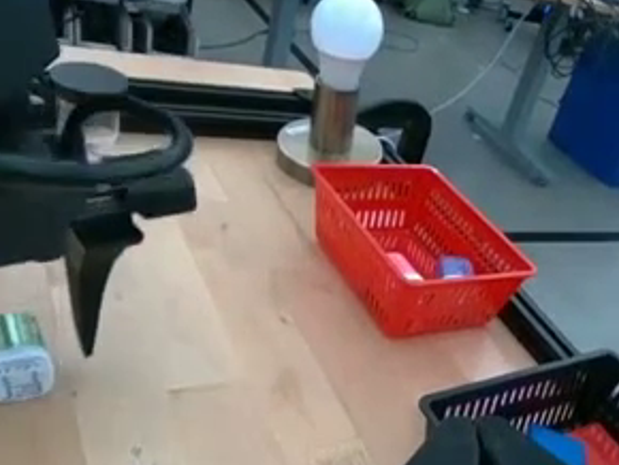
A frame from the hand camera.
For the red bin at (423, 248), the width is 17.1 cm.
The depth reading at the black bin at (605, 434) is 43.2 cm.
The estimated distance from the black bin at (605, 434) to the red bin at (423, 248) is 21.9 cm.
